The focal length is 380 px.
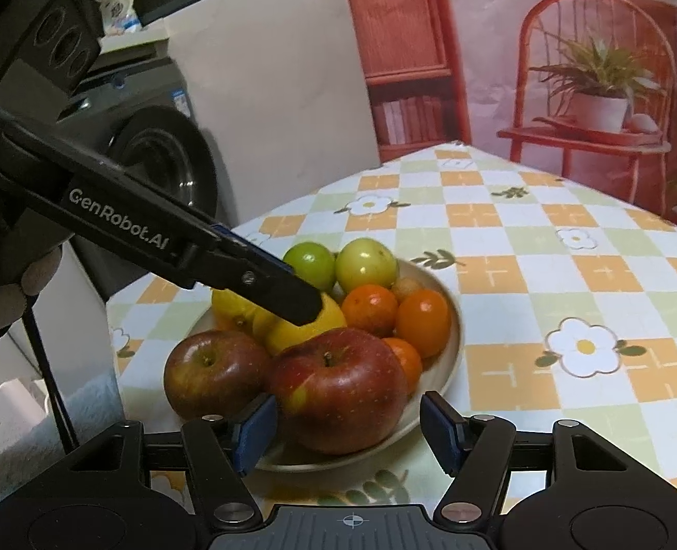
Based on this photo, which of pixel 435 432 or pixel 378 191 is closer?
pixel 435 432

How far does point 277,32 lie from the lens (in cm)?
99.3

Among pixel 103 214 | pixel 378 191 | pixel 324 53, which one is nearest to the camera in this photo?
pixel 103 214

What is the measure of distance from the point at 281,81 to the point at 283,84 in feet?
0.037

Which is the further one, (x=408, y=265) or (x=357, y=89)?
(x=357, y=89)

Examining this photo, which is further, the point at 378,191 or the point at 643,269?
the point at 378,191

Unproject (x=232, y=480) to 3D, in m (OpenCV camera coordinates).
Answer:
(-0.021, 0.039, 0.065)

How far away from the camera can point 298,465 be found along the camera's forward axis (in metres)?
0.168

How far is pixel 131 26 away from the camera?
959 millimetres

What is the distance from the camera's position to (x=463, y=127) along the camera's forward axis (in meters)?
0.772

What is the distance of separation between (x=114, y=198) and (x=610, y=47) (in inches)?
36.41

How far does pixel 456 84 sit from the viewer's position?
72.2cm

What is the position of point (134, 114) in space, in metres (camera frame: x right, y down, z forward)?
(-0.560, -0.455, 0.895)

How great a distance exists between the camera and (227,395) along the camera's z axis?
180mm

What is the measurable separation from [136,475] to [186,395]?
12.8 centimetres

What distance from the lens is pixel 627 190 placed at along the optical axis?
2.401 feet

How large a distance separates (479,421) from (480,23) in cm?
81.5

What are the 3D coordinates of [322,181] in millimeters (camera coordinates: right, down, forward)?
(-54, -310, 1254)

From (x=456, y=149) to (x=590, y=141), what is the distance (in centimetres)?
40.2

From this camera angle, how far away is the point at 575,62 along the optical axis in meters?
0.615

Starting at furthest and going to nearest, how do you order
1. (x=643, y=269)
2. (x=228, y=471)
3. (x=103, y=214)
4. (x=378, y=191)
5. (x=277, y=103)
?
(x=277, y=103) → (x=378, y=191) → (x=643, y=269) → (x=103, y=214) → (x=228, y=471)

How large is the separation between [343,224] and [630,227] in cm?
32.3

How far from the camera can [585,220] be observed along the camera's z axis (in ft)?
1.148
